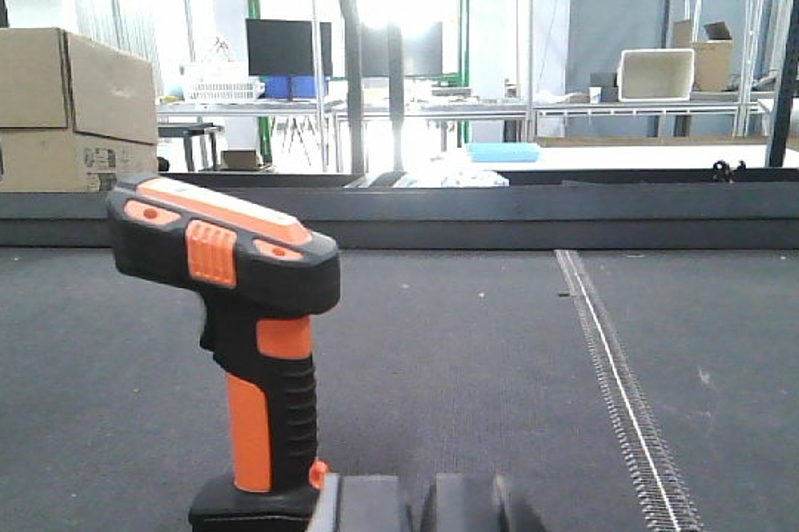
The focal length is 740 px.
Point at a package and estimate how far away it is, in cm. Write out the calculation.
Position in the image: (48, 107)
Endpoints: (50, 28), (50, 191)
Span in the image = 191 - 28 = 163 px
Physical span ~ 21.4 cm
Distance = focal length * physical span / span in the image = 740 * 21.4 / 163 = 97.2 cm
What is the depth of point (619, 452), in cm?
47.4
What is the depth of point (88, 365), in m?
0.625
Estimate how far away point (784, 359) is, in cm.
61.2
